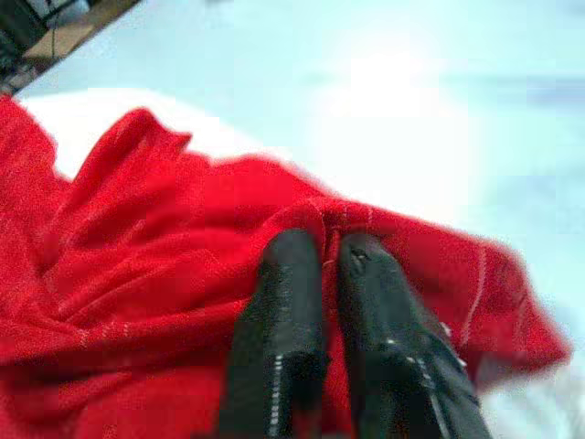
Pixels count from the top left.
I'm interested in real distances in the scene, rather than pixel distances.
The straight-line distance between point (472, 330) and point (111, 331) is 104 mm.
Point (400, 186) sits 216 mm from the camera.
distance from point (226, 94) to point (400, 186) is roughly 194 mm
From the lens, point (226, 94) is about 334 mm away.
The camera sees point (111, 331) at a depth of 111 mm.
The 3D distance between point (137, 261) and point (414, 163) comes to 167 mm.
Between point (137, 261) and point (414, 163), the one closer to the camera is point (137, 261).
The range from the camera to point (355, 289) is 72 mm.
